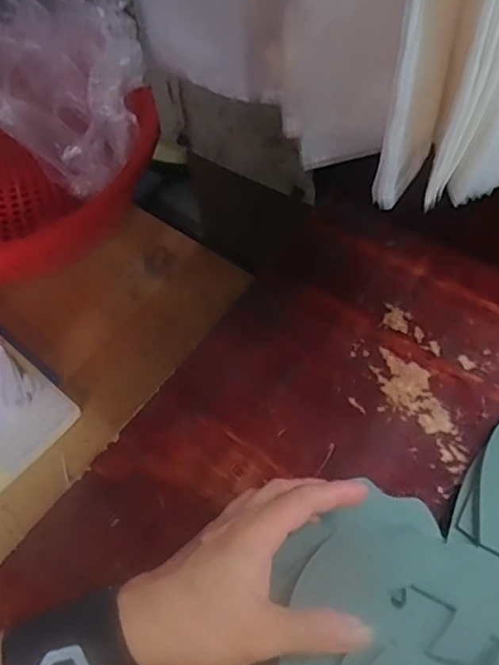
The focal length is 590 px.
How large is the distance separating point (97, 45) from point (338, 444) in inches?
23.48

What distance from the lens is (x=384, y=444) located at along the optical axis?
385 mm

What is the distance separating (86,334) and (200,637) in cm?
49.4

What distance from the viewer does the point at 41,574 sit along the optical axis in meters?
0.345

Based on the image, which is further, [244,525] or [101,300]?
[101,300]

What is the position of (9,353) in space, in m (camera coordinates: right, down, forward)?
(-0.280, 0.024, 0.681)

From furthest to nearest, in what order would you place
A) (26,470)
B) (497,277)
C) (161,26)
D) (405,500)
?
(26,470)
(497,277)
(161,26)
(405,500)

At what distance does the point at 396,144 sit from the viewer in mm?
288

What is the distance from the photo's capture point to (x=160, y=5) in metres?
0.385

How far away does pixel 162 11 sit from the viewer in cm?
38.9

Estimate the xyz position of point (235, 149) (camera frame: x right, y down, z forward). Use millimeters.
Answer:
(-14, -172, 564)

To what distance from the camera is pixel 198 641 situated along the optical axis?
10.10 inches

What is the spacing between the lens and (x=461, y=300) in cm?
43.8

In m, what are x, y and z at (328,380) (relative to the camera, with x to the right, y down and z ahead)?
(0.054, 0.034, 0.410)

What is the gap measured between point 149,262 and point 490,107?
53.6 centimetres

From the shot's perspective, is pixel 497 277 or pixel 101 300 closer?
pixel 497 277

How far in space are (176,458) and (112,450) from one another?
46 mm

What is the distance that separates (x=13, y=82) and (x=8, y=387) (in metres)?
0.324

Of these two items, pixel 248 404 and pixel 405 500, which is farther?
pixel 248 404

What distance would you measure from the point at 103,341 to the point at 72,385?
6.6 centimetres

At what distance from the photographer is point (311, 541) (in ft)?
1.082

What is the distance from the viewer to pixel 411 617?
0.286 meters

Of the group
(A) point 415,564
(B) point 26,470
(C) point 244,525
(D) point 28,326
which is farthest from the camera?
(D) point 28,326
